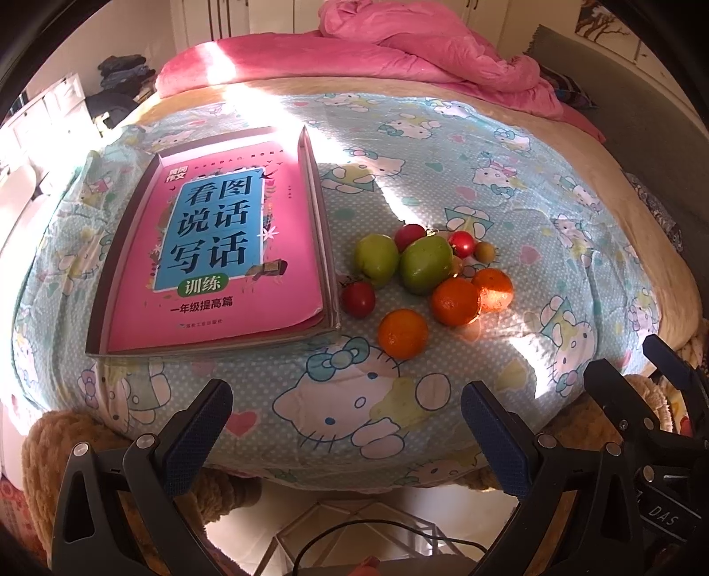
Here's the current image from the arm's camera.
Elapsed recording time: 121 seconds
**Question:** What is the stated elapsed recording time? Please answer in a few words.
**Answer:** 121 seconds

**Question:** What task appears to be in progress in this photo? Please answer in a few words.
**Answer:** Handling objects with a gripper

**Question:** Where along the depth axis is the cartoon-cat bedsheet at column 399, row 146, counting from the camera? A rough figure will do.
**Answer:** 14 in

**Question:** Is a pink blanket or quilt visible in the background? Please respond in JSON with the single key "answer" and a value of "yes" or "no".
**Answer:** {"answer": "yes"}

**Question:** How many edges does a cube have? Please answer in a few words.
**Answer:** Twelve edges

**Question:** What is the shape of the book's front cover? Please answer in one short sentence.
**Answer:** The front cover of the book is rectangular.

